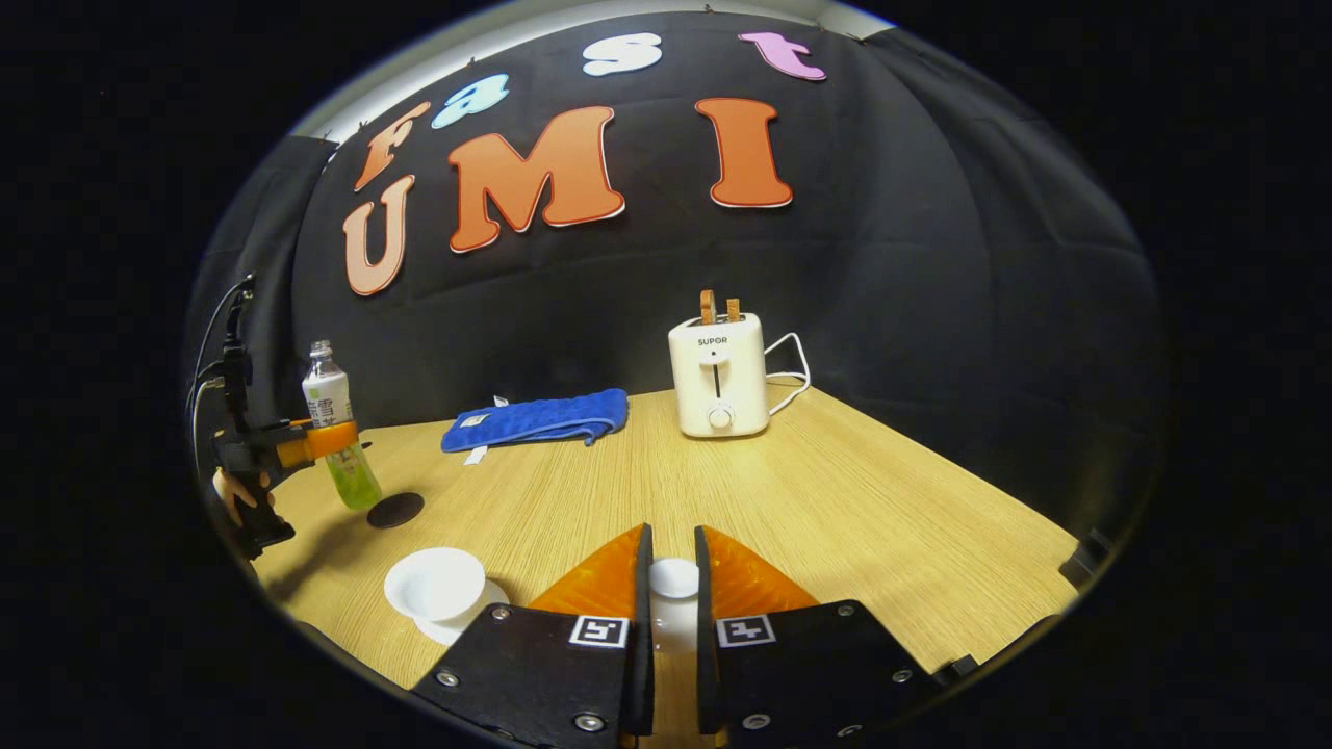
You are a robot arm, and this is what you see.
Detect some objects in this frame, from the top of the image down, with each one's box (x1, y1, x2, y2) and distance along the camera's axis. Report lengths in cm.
1. orange letter: [449, 106, 625, 253]; 48.9 cm
2. white toaster: [668, 313, 770, 438]; 41.2 cm
3. blue towel: [441, 388, 627, 453]; 52.6 cm

